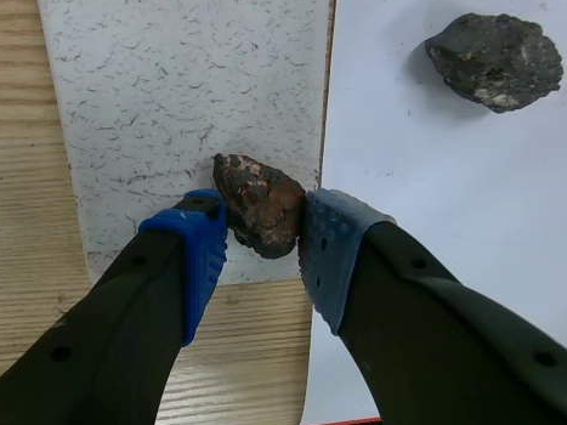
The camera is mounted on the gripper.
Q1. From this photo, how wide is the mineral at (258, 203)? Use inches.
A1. The span of the mineral at (258, 203) from edge to edge is 0.8 inches.

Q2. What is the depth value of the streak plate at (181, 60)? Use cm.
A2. In camera coordinates, the streak plate at (181, 60) has a depth of 10.4 centimeters.

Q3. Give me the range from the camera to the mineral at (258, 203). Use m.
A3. The mineral at (258, 203) has a depth from the camera of 0.125 meters.

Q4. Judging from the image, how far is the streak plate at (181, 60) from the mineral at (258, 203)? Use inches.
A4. The distance of the streak plate at (181, 60) from the mineral at (258, 203) is about 1.6 inches.

